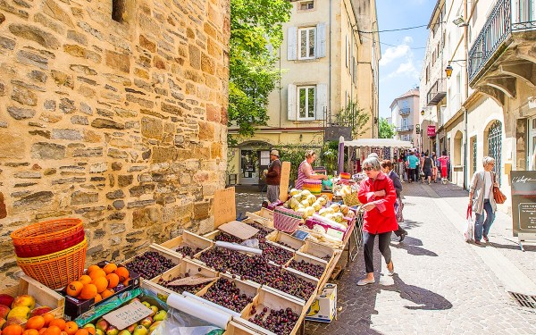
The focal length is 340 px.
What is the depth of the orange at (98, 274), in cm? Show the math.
Edges: (89, 276), (105, 272)
Actual span: about 11.6 cm
Span in the image = sqrt((105 - 89)^2 + (276 - 272)^2) = 16 px
Distance from the camera = focal length * actual span / span in the image = 340 * 11.6 / 16 = 246.5 cm
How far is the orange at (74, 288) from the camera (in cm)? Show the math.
Edges: (65, 288), (82, 288)
Actual span: about 11.5 cm
Span in the image = 82 - 65 = 17 px
Distance from the camera = focal length * actual span / span in the image = 340 * 11.5 / 17 = 230.0 cm
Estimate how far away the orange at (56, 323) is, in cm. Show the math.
Edges: (50, 321), (65, 326)
Actual span: about 9.2 cm
Span in the image = sqrt((65 - 50)^2 + (326 - 321)^2) = 16 px
Distance from the camera = focal length * actual span / span in the image = 340 * 9.2 / 16 = 195.5 cm
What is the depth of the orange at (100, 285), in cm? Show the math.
Edges: (95, 278), (103, 291)
Actual span: about 11.2 cm
Span in the image = sqrt((103 - 95)^2 + (291 - 278)^2) = 15 px
Distance from the camera = focal length * actual span / span in the image = 340 * 11.2 / 15 = 253.9 cm
